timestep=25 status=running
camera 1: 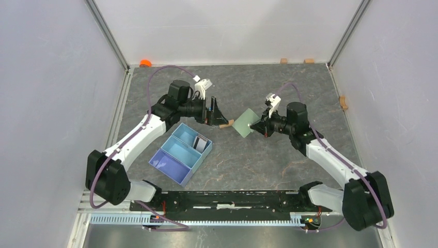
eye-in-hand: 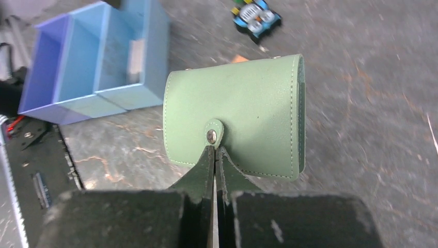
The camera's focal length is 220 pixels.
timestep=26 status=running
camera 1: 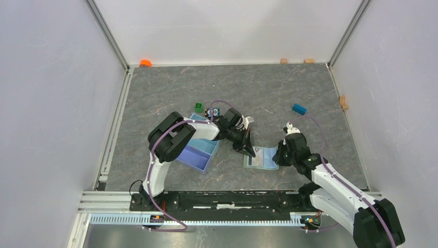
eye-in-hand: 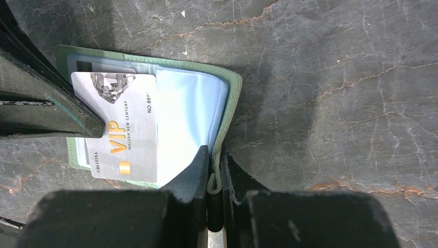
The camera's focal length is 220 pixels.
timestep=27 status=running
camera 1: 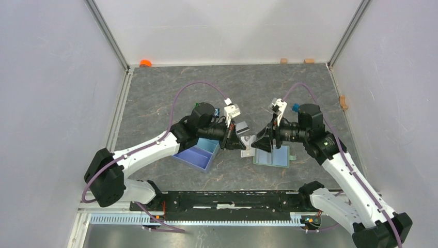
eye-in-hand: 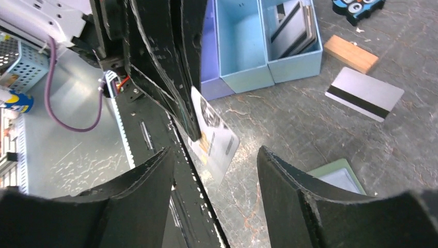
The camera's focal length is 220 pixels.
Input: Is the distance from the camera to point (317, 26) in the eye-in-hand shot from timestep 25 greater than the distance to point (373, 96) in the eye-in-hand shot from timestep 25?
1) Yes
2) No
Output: 1) Yes
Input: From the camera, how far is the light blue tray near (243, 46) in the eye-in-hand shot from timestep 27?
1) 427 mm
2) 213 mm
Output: 1) 427 mm
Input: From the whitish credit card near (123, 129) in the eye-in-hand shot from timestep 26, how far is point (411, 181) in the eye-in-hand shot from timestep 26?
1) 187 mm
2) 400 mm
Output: 1) 187 mm
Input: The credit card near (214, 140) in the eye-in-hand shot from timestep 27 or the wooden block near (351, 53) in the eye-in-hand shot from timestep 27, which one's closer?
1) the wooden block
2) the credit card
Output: 2) the credit card
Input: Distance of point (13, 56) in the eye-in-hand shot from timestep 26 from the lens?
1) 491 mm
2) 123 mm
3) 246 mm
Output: 2) 123 mm
